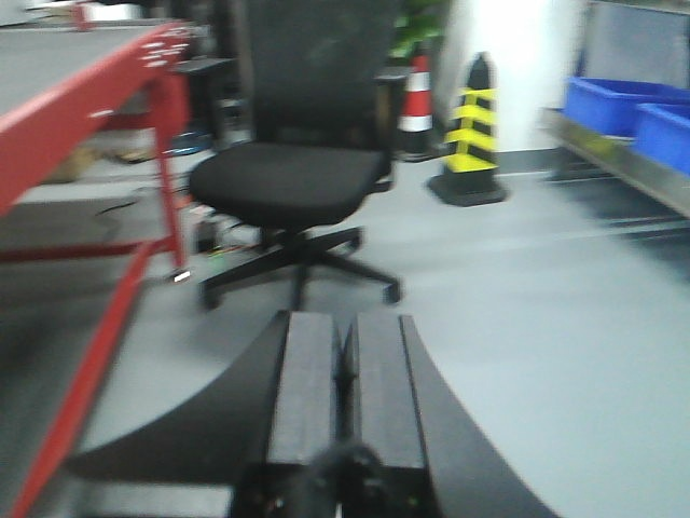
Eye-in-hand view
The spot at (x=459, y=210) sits 2.28 m from the camera.
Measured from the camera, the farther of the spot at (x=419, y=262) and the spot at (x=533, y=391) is the spot at (x=419, y=262).
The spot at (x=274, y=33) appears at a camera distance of 1.73 m.
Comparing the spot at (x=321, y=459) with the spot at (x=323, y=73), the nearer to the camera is the spot at (x=321, y=459).
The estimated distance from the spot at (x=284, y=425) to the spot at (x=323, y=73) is 1.75 m.
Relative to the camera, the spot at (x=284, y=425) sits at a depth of 0.08 m.
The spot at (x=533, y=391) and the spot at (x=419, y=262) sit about 0.64 m from each other.
